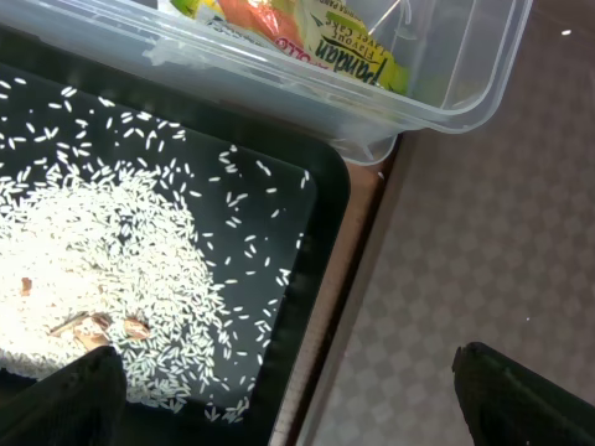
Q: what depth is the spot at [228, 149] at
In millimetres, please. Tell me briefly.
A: Measured from the camera, the spot at [228, 149] is 244 mm away.
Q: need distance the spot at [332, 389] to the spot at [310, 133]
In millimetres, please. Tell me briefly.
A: The real-world distance between the spot at [332, 389] and the spot at [310, 133] is approximately 162 mm.
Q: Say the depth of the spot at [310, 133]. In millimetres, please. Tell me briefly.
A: The spot at [310, 133] has a depth from the camera of 251 mm.
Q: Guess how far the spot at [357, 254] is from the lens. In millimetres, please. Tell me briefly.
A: The depth of the spot at [357, 254] is 258 mm.
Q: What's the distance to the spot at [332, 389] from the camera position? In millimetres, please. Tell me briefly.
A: From the viewpoint of this photo, the spot at [332, 389] is 255 mm away.
